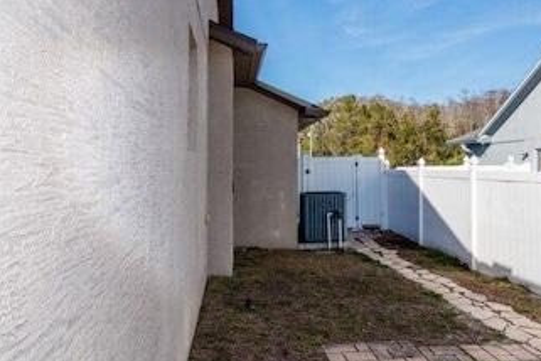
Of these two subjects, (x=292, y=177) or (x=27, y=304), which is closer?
(x=27, y=304)

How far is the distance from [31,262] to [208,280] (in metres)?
7.22

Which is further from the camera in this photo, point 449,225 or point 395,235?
point 395,235

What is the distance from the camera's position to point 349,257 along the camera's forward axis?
35.7 feet

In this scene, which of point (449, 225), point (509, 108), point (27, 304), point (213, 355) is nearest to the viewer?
point (27, 304)

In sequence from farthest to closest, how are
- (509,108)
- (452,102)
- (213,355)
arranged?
(452,102), (509,108), (213,355)

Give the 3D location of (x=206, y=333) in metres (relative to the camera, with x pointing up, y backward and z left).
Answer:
(-1.56, -5.80, 0.64)

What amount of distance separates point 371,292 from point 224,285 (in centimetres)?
207

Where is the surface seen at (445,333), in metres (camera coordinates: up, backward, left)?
(-1.67, -5.84, -1.92)

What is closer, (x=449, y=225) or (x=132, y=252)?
(x=132, y=252)

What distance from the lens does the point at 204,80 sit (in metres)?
7.43

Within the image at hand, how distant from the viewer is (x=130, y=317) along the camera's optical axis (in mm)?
2263

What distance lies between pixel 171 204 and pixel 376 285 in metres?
5.23

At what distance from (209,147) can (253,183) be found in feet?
8.72

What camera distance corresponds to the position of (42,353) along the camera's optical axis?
125 cm

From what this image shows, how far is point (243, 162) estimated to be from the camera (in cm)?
1112

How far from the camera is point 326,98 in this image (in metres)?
36.5

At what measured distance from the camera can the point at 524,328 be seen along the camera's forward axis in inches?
235

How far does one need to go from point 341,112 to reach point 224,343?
26.9m

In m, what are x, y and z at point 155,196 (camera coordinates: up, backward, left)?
(-0.09, -3.00, 0.57)

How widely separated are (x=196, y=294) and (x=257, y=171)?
17.8 ft

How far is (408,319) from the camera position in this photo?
638cm

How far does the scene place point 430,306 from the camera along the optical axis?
7067mm
